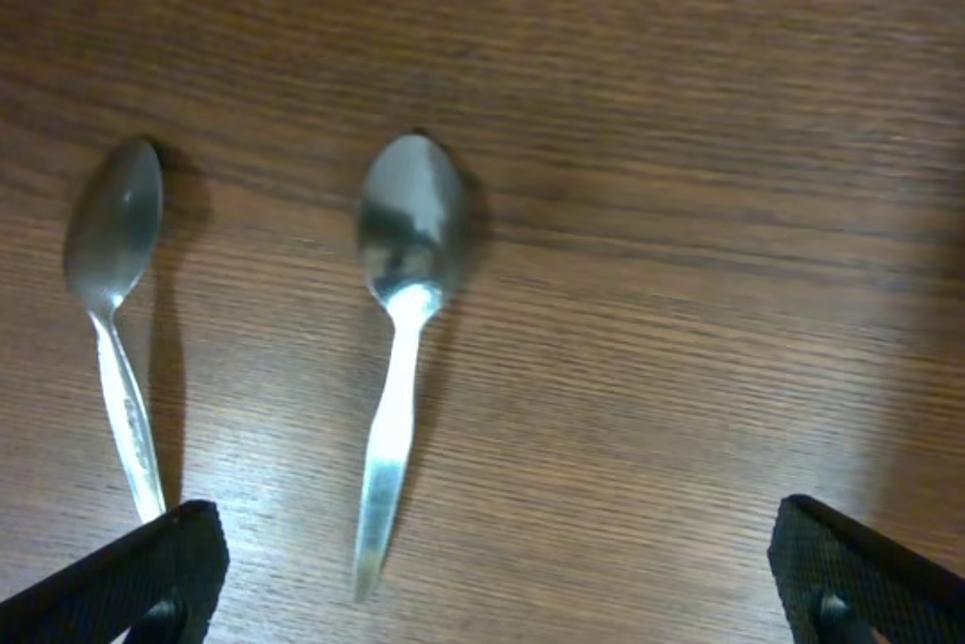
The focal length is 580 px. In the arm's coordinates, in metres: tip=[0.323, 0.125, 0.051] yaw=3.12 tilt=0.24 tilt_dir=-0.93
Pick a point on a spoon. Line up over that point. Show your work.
Spoon: at (113, 231)
Spot straight below the gripper: (534, 392)
Gap right in the picture ~ -0.102 m
Gap up in the picture ~ 0.042 m
Picture right, in the arm's axes = (cos(yaw), sin(yaw)) = (cos(3.12), sin(3.12)) = (-1.000, 0.022)
Picture up, in the arm's axes = (-sin(yaw), cos(yaw)) = (-0.022, -1.000)
Move = gap right * picture right + gap up * picture up = -0.102 * (-1.000, 0.022) + 0.042 * (-0.022, -1.000) = (0.101, -0.044) m
Goal = tip + move = (0.323, 0.125) + (0.101, -0.044) = (0.424, 0.081) m
Distance to move = sqrt(0.101**2 + (-0.044)**2) = 0.110 m
Lined up already (within 0.02 m)? 0.110 >= 0.02, so no
